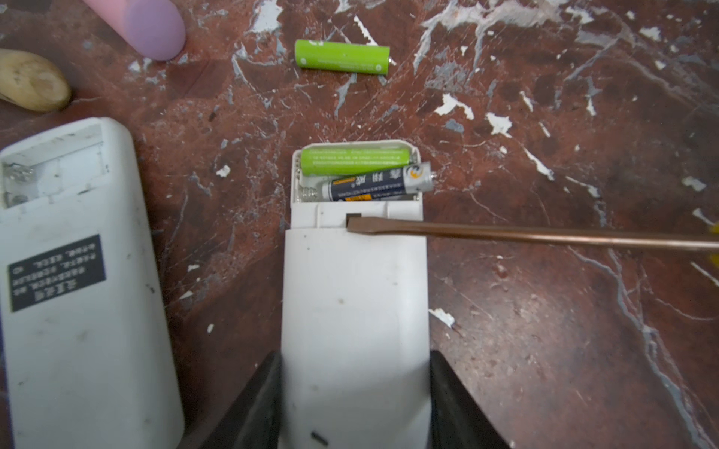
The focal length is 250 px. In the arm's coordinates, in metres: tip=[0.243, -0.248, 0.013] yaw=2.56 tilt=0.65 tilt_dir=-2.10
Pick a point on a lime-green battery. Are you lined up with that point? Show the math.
Lime-green battery: at (354, 157)
Going straight down, the gripper lands at: (356, 369)
Gap right in the picture ≈ 0.000 m
Gap up in the picture ≈ 0.074 m
Picture right, in the arm's axes = (cos(yaw), sin(yaw)) = (cos(2.56), sin(2.56)) = (-0.836, 0.549)
Picture up, in the arm's axes = (-sin(yaw), cos(yaw)) = (-0.549, -0.836)
Move = gap right · picture right + gap up · picture up = 0.000 · (-0.836, 0.549) + 0.074 · (-0.549, -0.836) = (-0.041, -0.062) m
New position = tip + move = (0.243, -0.248) + (-0.041, -0.062) = (0.202, -0.310) m
Length of the move = √((-0.041)² + (-0.062)²) = 0.074 m
Lined up (within 0.02 m)? 0.074 ≥ 0.02, so no
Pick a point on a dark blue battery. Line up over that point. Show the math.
Dark blue battery: at (379, 182)
Going straight down, the gripper lands at: (356, 369)
Gap right in the picture ≈ 0.010 m
Gap up in the picture ≈ 0.065 m
Picture right, in the arm's axes = (cos(yaw), sin(yaw)) = (cos(2.56), sin(2.56)) = (-0.836, 0.549)
Picture up, in the arm's axes = (-sin(yaw), cos(yaw)) = (-0.549, -0.836)
Move = gap right · picture right + gap up · picture up = 0.010 · (-0.836, 0.549) + 0.065 · (-0.549, -0.836) = (-0.044, -0.049) m
New position = tip + move = (0.243, -0.248) + (-0.044, -0.049) = (0.199, -0.297) m
Length of the move = √((-0.044)² + (-0.049)²) = 0.066 m
Lined up already (within 0.02 m)? 0.066 ≥ 0.02, so no
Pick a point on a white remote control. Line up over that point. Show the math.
White remote control: at (354, 310)
Going straight down, the gripper lands at: (356, 369)
Gap right in the picture ≈ 0.000 m
Gap up in the picture ≈ 0.022 m
Picture right, in the arm's axes = (cos(yaw), sin(yaw)) = (cos(2.56), sin(2.56)) = (-0.836, 0.549)
Picture up, in the arm's axes = (-sin(yaw), cos(yaw)) = (-0.549, -0.836)
Move = gap right · picture right + gap up · picture up = 0.000 · (-0.836, 0.549) + 0.022 · (-0.549, -0.836) = (-0.012, -0.018) m
New position = tip + move = (0.243, -0.248) + (-0.012, -0.018) = (0.231, -0.266) m
Length of the move = √((-0.012)² + (-0.018)²) = 0.022 m
Lined up already (within 0.02 m)? 0.022 ≥ 0.02, so no
